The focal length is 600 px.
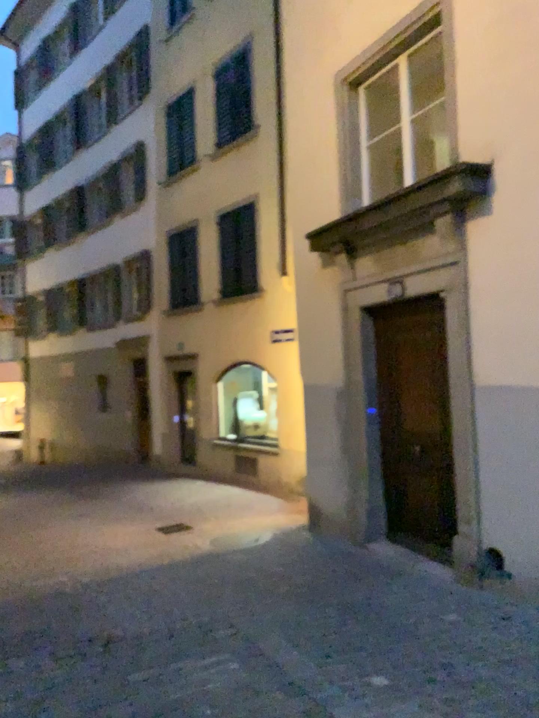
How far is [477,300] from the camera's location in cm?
445

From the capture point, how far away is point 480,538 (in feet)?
14.8

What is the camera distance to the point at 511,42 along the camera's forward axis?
413 cm

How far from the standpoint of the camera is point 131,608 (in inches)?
175

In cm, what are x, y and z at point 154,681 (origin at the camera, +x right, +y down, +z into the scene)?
(-62, 179, 326)

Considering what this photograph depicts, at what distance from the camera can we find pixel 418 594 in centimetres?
432

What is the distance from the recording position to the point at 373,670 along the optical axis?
321cm

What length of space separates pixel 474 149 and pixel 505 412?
1.96 metres

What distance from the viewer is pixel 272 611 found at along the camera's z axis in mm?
4195

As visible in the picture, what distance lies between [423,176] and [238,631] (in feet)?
12.1

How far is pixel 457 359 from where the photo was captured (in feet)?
15.4

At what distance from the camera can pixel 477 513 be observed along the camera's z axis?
14.9 ft

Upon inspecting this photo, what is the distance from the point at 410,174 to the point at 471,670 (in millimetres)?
3629

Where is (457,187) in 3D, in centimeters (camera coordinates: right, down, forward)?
(137, -118, 436)

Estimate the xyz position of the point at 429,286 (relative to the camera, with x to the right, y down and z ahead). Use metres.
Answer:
(1.33, -0.54, 4.96)

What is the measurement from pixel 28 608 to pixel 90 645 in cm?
102
